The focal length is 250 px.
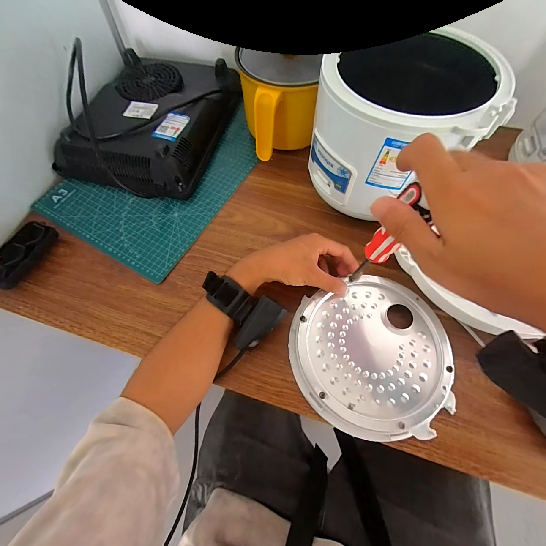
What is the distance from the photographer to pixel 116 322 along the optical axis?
35.3cm

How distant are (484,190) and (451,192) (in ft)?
0.050

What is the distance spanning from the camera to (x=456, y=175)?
0.474 ft

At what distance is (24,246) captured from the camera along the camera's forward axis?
1.281ft

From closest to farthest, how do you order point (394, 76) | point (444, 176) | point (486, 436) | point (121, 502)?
point (444, 176) → point (121, 502) → point (486, 436) → point (394, 76)

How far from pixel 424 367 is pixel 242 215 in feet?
1.105

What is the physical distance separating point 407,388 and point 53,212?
0.603 m

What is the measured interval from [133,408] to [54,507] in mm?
81

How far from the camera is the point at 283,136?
0.437m

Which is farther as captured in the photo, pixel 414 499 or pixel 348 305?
pixel 414 499

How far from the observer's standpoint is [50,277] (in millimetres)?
382

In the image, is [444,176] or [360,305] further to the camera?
[360,305]

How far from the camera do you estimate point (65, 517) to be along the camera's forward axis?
0.178m

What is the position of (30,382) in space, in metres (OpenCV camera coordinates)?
(-0.604, 0.272, 0.623)

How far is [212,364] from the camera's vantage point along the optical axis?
0.960 feet

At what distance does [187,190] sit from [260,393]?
34.5 cm

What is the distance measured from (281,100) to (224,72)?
22.8cm

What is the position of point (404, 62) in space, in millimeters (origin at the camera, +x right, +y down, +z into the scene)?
(183, -293, 349)

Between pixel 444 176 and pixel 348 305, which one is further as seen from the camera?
pixel 348 305

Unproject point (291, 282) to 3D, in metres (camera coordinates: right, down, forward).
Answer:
(0.023, 0.011, 0.312)

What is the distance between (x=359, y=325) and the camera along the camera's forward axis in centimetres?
32.7

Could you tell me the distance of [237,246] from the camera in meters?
0.399

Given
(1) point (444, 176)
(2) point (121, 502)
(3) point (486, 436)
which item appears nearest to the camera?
(1) point (444, 176)
